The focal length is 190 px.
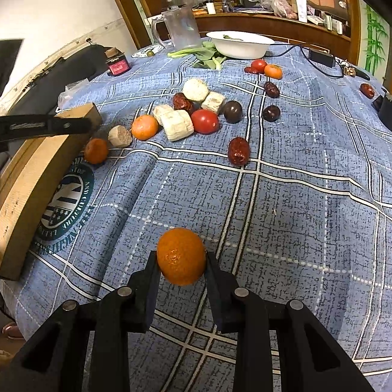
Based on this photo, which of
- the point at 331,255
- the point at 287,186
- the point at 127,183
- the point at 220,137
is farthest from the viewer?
the point at 220,137

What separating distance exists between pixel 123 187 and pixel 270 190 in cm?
13.8

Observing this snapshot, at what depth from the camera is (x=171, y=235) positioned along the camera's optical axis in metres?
0.104

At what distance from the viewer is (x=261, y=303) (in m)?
0.065

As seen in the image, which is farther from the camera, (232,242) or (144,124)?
(144,124)

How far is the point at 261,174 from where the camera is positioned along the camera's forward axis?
0.542 feet

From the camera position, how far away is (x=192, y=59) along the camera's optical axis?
0.356m

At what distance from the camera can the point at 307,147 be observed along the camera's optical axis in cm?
17.0

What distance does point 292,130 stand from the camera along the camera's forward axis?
7.34 inches

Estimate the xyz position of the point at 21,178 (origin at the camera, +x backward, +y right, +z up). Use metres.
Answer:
(-0.254, -0.357, 0.046)

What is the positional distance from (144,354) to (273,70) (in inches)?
16.18

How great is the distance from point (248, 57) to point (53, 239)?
1.555ft

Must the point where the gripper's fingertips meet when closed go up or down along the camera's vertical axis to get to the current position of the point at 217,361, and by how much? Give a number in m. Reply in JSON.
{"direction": "down", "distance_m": 0.070}

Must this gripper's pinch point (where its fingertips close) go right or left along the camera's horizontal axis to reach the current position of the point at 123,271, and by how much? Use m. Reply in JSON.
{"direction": "left", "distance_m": 0.051}

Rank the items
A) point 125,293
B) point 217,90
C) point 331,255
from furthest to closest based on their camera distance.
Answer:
point 217,90, point 331,255, point 125,293

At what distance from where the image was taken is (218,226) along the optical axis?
149mm

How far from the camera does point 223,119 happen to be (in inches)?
8.57

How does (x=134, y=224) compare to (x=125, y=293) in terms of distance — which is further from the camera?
(x=134, y=224)

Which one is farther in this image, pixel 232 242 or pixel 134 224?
pixel 134 224

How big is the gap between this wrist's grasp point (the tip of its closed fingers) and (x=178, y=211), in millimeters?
48

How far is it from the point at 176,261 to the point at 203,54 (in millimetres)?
452

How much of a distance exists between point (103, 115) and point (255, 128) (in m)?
0.262

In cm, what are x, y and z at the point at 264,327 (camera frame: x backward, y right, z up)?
(-5.2, 2.6, -4.7)

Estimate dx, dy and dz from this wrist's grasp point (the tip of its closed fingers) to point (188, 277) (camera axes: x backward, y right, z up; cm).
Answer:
(3.0, 0.6, -0.1)

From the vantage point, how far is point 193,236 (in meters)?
0.105

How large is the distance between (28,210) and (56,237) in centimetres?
5.4

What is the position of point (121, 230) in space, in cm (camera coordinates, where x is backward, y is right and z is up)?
(-16.0, -6.8, -3.2)
